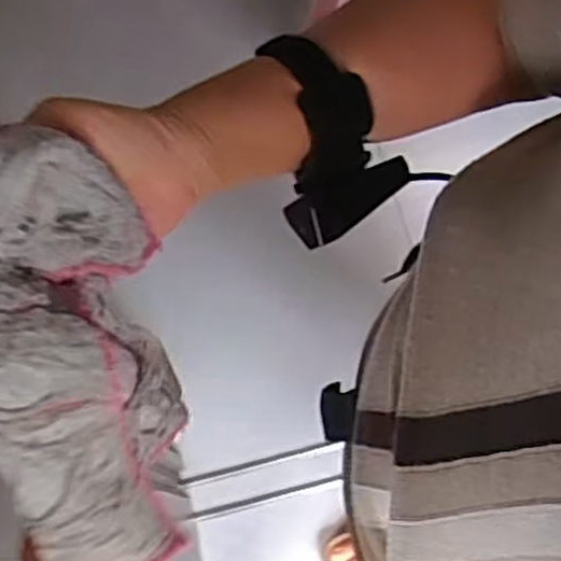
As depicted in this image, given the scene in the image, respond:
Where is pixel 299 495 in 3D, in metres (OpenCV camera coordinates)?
(0.033, 0.367, 1.388)

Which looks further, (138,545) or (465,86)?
(465,86)

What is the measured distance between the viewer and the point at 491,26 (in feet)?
1.33

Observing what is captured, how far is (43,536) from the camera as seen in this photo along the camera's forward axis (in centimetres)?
35.5

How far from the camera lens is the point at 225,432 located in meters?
1.44

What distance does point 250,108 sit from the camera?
39.0cm

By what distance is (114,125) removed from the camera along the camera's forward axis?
1.174 ft

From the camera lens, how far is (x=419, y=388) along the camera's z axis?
0.34 m

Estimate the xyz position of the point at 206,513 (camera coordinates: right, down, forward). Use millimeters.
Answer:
(-125, 391, 1374)

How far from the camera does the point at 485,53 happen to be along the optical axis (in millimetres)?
412

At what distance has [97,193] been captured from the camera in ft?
1.10

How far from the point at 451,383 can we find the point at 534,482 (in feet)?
0.21

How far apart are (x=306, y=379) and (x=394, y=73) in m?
1.14

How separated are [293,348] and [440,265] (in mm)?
1155

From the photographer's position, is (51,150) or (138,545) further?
(138,545)

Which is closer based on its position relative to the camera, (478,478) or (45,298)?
(478,478)

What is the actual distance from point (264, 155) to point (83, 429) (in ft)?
0.53

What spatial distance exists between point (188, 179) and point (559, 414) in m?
0.21

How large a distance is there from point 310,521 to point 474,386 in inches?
44.82

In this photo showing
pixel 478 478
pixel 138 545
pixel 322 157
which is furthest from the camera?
pixel 322 157

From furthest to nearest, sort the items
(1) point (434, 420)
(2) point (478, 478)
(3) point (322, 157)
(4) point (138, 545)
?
(3) point (322, 157) > (4) point (138, 545) > (1) point (434, 420) > (2) point (478, 478)

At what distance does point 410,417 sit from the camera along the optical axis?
343 millimetres

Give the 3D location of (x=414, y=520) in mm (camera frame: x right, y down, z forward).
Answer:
(53, 95, 322)
